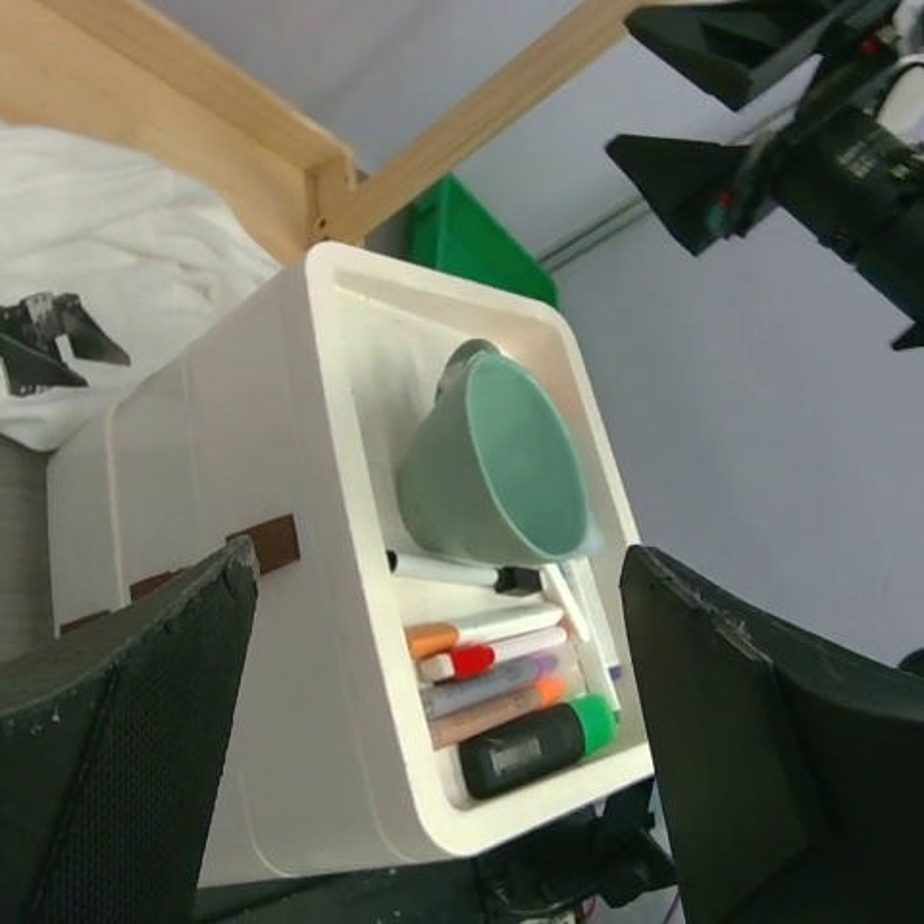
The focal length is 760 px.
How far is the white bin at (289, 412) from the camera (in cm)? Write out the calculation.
Physical size ≈ 25.3 cm
Edges: (255, 294), (437, 858)
Size in the image = √((437 − 255)² + (858 − 294)²) = 593 px
Depth = focal length × physical size / size in the image = 760 × 25.3 / 593 = 32.4 cm
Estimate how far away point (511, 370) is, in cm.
34.1
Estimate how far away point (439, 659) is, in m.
0.304
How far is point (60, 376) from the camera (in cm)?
46.5
